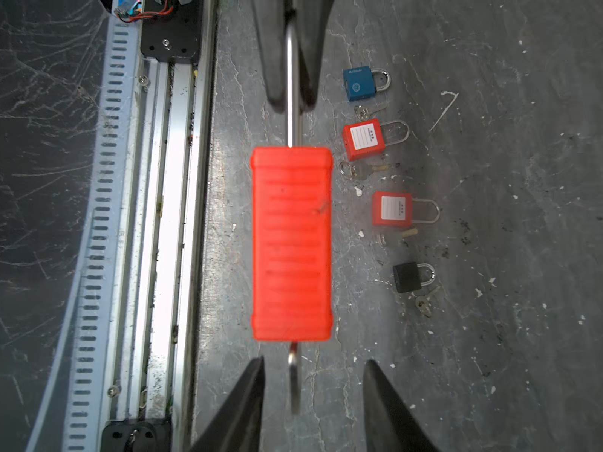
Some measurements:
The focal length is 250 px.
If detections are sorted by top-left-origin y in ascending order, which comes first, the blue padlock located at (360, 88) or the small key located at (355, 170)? The blue padlock
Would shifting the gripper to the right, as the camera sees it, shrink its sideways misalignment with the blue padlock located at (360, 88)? Yes
